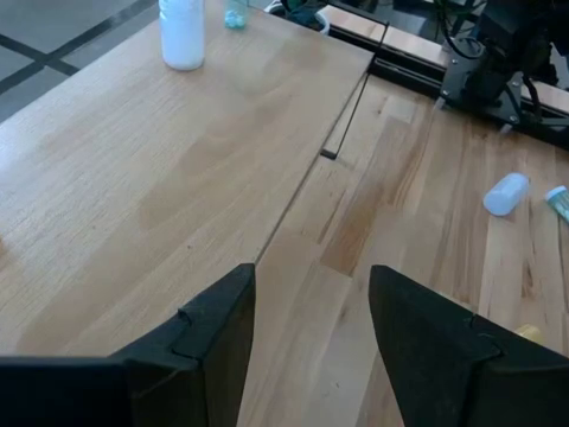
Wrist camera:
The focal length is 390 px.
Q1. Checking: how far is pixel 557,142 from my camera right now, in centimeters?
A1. Around 58.5 centimeters

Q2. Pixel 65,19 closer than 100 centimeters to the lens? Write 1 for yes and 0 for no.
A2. 0

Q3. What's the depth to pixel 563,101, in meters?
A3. Around 0.606 meters

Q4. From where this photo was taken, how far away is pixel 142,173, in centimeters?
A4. Around 24.4 centimeters

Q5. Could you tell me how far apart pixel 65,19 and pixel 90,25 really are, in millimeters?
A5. Around 137 millimeters

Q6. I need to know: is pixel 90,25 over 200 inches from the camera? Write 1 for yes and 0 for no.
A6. 0

